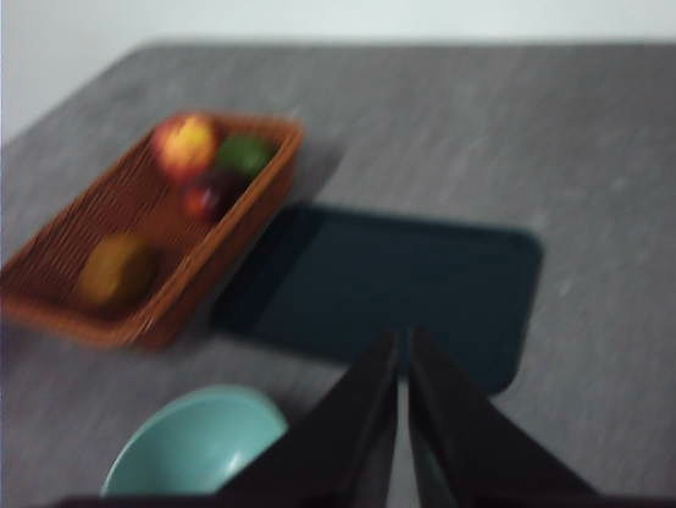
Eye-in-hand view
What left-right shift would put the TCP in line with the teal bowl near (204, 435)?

Left 137 mm

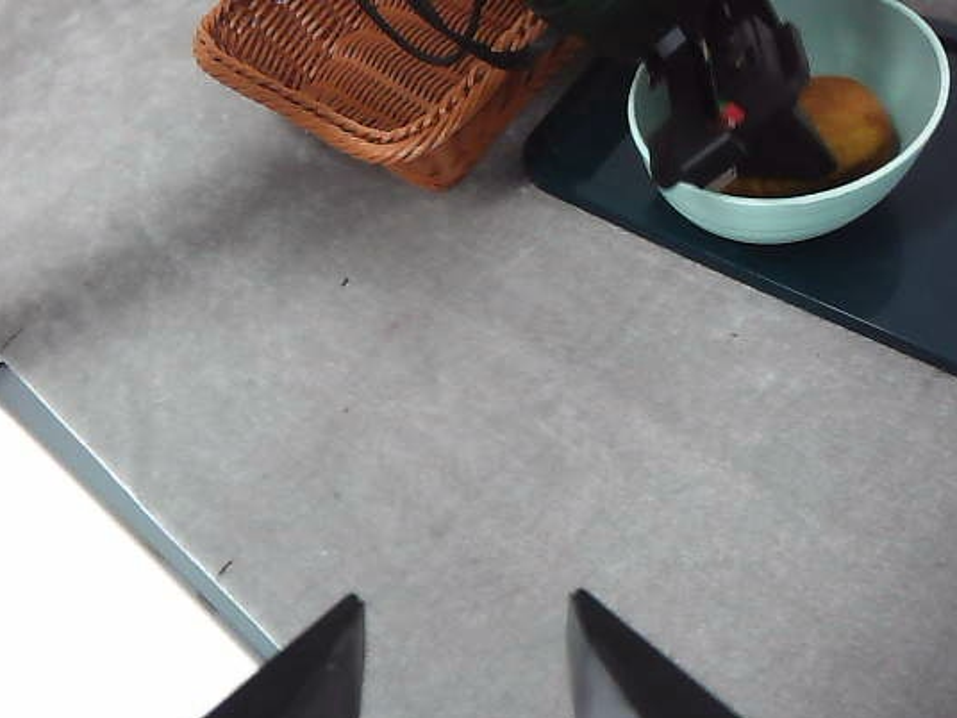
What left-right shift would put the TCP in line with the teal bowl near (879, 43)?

Right 172 mm

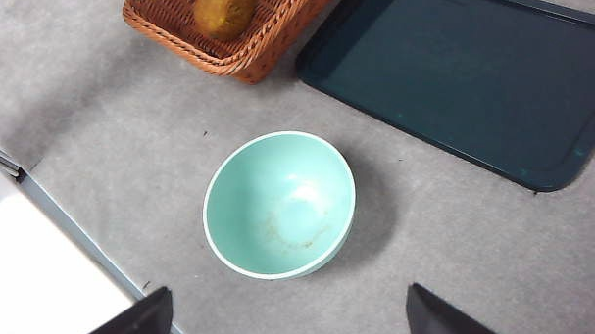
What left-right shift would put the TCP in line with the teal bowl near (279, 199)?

Left 9 mm

